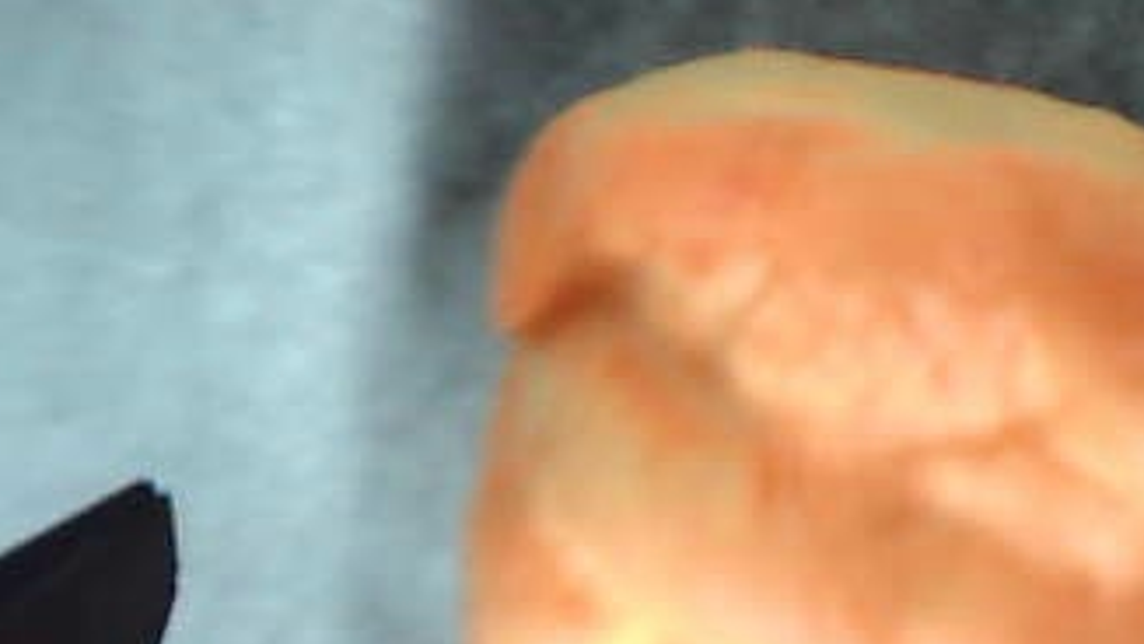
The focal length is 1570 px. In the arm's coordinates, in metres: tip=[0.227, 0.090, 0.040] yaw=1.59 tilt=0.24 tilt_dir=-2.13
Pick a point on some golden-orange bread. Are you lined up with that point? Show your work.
Golden-orange bread: pixel (865, 540)
Spot straight below the gripper: (765, 528)
Offset right in the picture ≈ 0.009 m
Offset up in the picture ≈ 0.007 m
Picture right, in the arm's axes = (cos(yaw), sin(yaw)) = (cos(1.59), sin(1.59)) = (-0.019, 1.000)
Picture up, in the arm's axes = (-sin(yaw), cos(yaw)) = (-1.000, -0.019)
Move = offset right × picture right + offset up × picture up = 0.009 × (-0.019, 1.000) + 0.007 × (-1.000, -0.019) = (-0.007, 0.009) m
New position = tip + move = (0.227, 0.090) + (-0.007, 0.009) = (0.220, 0.099) m
Distance to move = √((-0.007)² + 0.009²) = 0.011 m
Lined up (within 0.02 m)? 0.011 < 0.02, so yes
